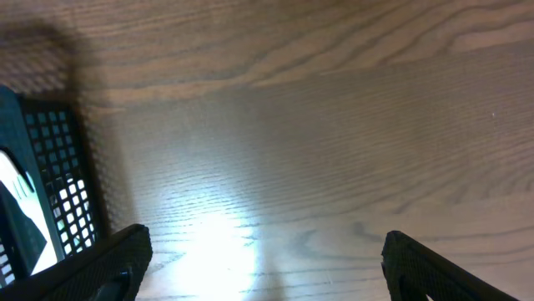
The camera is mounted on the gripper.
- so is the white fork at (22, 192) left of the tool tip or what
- yes
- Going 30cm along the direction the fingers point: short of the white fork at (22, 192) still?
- no
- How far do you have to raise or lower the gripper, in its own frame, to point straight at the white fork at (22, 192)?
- down: 9.4cm
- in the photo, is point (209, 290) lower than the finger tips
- yes
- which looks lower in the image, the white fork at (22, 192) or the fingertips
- the fingertips
